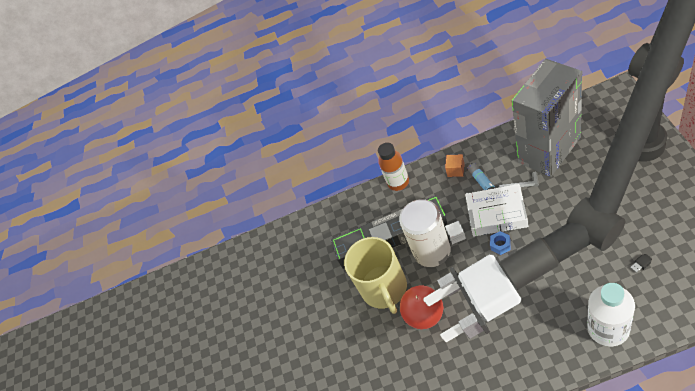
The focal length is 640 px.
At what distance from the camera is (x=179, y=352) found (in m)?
1.155

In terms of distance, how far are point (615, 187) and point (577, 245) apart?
0.092 metres

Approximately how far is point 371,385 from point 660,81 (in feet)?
2.012

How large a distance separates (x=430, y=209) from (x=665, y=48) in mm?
402

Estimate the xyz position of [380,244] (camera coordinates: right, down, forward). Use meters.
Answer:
(0.055, 0.082, 1.063)

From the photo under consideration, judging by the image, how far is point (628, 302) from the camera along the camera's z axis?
88.2cm

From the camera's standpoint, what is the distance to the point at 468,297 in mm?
895

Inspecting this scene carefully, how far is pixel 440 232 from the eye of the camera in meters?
1.037

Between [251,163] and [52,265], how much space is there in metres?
0.902

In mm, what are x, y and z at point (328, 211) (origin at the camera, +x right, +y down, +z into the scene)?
(-36, 31, 1236)

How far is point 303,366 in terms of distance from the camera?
1.072 meters

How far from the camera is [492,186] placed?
114.5cm

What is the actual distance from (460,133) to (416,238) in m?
1.428

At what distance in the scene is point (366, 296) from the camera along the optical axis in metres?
1.064

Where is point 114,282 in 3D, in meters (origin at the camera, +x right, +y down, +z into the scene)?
(-0.891, 0.333, 2.458)

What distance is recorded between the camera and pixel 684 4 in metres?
0.831

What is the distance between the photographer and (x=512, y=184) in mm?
1144
